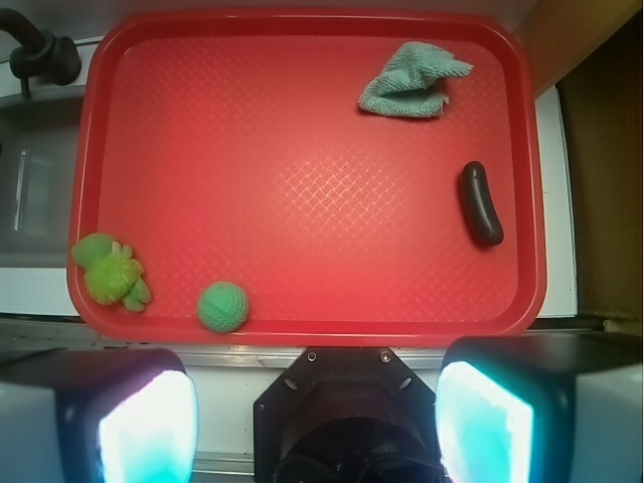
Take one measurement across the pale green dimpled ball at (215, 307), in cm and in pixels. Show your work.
True size: about 4.3 cm
Edges: (197, 307), (249, 307)
Apparent size = 249 - 197 = 52 px
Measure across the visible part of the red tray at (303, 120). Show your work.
True size: about 43.4 cm
Edges: (76, 173), (540, 183)
Apparent size = sqrt((540 - 76)^2 + (183 - 173)^2) = 464 px
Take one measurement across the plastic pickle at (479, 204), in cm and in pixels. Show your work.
True size: about 2.5 cm
Edges: (463, 209), (492, 201)
Apparent size = sqrt((492 - 463)^2 + (209 - 201)^2) = 30 px
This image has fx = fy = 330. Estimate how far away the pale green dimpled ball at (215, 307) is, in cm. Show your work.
Depth = focal length * true size / apparent size = 330 * 4.3 / 52 = 27.3 cm
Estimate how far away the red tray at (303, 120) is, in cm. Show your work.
Depth = focal length * true size / apparent size = 330 * 43.4 / 464 = 30.9 cm
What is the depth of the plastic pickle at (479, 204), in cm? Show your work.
Depth = focal length * true size / apparent size = 330 * 2.5 / 30 = 27.5 cm
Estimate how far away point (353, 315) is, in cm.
29.8
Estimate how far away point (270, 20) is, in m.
0.314
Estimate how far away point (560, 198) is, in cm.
31.4
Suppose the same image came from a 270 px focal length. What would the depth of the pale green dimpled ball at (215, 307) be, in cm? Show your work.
Depth = focal length * true size / apparent size = 270 * 4.3 / 52 = 22.3 cm
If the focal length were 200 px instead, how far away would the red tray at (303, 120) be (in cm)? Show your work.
Depth = focal length * true size / apparent size = 200 * 43.4 / 464 = 18.7 cm
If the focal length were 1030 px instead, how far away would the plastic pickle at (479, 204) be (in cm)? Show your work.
Depth = focal length * true size / apparent size = 1030 * 2.5 / 30 = 85.8 cm
